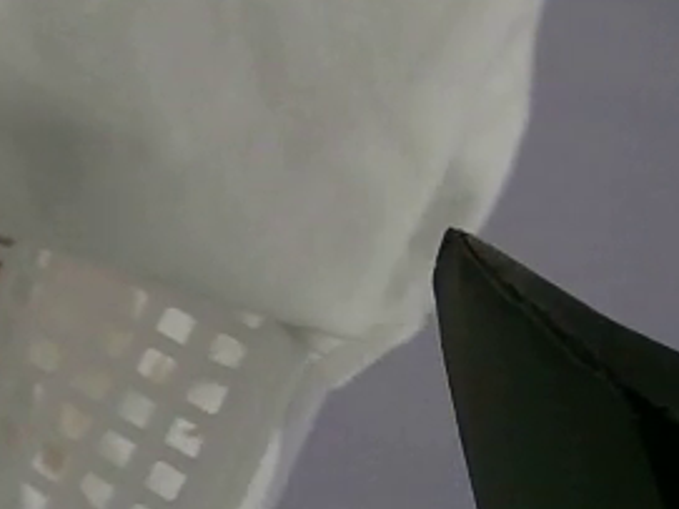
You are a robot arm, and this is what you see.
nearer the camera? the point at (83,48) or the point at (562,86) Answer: point at (83,48)
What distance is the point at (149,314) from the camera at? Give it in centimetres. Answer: 23.0
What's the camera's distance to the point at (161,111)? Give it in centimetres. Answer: 17.2
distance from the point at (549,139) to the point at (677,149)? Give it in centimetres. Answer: 5.8
